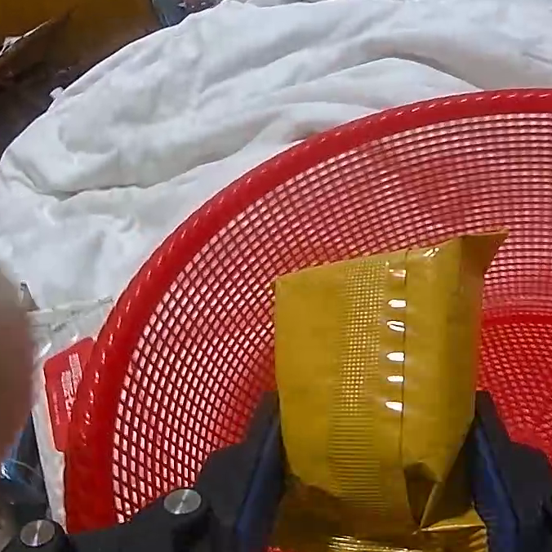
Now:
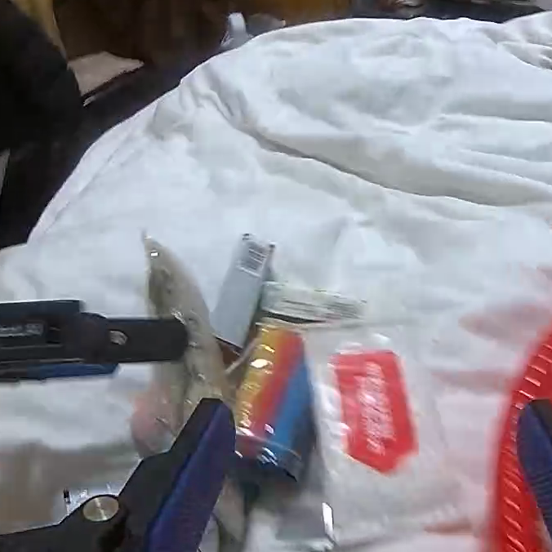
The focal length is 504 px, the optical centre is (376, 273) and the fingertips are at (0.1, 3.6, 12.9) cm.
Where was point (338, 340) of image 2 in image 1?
[54, 346]
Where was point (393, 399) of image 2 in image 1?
[81, 381]
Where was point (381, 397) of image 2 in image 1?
[77, 383]
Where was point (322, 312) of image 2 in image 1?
[56, 325]
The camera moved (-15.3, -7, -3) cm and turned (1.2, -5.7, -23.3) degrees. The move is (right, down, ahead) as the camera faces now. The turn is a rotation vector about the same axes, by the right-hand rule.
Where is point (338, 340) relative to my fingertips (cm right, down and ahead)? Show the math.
In image 1: (54, 346)
Lens distortion: too large to triangulate
Depth by eye ~ 31.0 cm
Right of the camera = (x - centre x) * depth / focal length = (338 - 376) * 31.0 / 504 = -2.3 cm
Down from the camera = (y - centre y) * depth / focal length = (340 - 273) * 31.0 / 504 = 4.1 cm
From the fingertips = (right, down, depth) - fingertips = (-2.3, 4.1, 31.0) - (0.1, 3.6, 12.9) = (-2.4, 0.5, 18.1) cm
Between the fingers? no
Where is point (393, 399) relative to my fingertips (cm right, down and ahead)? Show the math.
In image 1: (81, 381)
Lens distortion: too large to triangulate
Depth by eye ~ 28.5 cm
Right of the camera ~ 1.0 cm
Down from the camera ~ 7.3 cm
From the fingertips = (right, down, depth) - fingertips = (1.0, 7.3, 28.5) - (0.1, 3.6, 12.9) = (0.9, 3.7, 15.6) cm
Between the fingers? no
